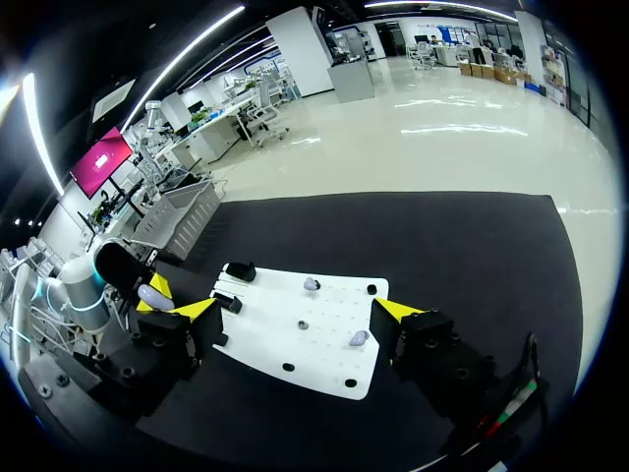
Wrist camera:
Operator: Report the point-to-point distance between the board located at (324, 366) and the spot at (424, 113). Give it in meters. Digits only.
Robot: 2.93
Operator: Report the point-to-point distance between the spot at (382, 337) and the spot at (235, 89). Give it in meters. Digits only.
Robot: 5.38
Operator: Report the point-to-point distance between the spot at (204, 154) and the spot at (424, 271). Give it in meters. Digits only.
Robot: 4.17
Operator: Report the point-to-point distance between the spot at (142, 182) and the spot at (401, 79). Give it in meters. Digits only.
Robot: 5.10
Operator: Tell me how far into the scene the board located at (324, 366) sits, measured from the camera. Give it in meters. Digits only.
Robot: 0.21
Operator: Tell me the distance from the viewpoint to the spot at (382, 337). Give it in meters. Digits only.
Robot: 0.09
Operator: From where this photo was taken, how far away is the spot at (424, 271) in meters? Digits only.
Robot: 0.24
